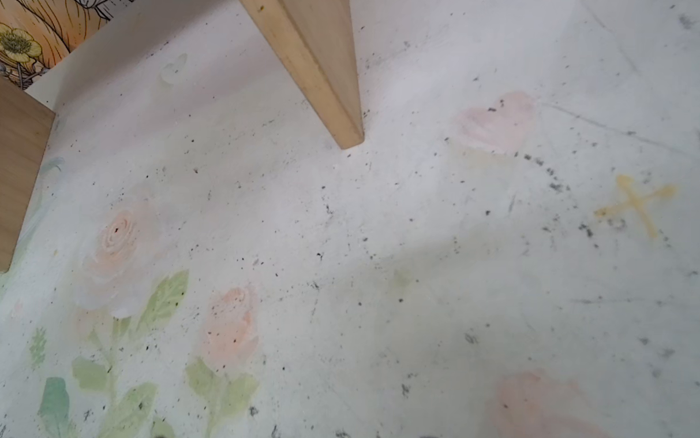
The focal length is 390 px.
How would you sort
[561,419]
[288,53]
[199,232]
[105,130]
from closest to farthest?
[561,419], [288,53], [199,232], [105,130]

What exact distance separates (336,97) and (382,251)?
0.077m

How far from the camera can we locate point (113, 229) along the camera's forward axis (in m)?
0.302

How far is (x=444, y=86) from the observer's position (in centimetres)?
22.8

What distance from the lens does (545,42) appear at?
21.5 cm

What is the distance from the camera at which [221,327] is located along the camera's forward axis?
0.727ft

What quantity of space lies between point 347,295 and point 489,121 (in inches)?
4.26

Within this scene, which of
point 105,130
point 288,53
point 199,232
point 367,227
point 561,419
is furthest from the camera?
point 105,130

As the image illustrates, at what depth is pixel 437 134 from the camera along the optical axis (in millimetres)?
218

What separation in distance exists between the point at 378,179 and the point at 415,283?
0.196ft

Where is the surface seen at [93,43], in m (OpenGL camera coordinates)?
(-0.336, 0.215, -0.473)

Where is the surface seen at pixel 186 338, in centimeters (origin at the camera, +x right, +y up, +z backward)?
(-10.3, -7.0, -22.8)

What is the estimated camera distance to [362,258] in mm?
205

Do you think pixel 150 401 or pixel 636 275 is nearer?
pixel 636 275

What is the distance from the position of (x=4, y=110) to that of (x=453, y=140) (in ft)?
1.551

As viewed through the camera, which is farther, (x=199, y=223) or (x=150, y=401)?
(x=199, y=223)

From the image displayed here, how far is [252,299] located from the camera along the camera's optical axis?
221 millimetres

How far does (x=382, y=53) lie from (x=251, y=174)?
0.366ft

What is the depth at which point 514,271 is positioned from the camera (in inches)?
6.95

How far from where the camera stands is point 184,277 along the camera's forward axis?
249 mm

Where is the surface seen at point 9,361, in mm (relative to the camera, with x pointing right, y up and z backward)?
(-297, -116, -292)

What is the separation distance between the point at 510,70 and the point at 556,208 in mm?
75
